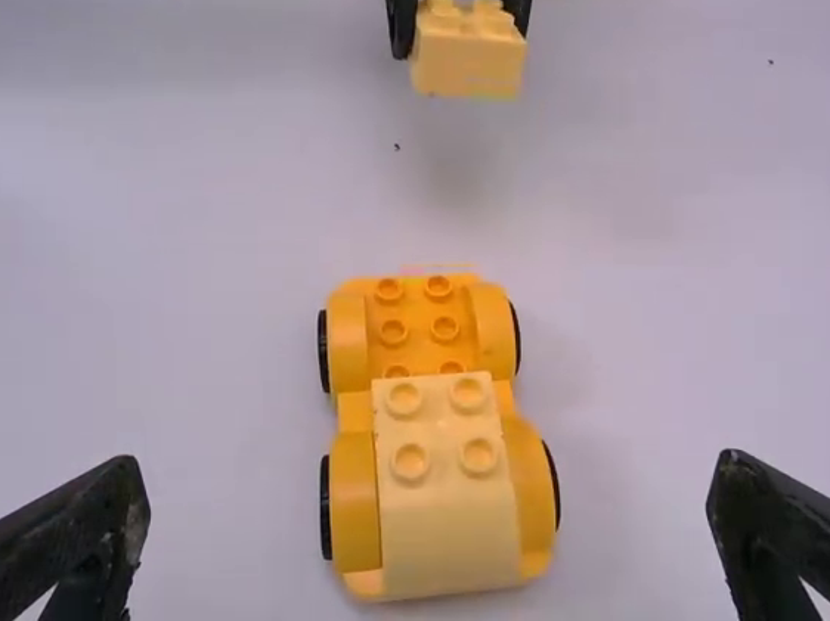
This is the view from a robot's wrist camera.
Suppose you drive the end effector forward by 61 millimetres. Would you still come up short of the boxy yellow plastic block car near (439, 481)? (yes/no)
No.

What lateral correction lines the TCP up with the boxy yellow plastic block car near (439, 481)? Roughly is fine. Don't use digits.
Two millimetres right.

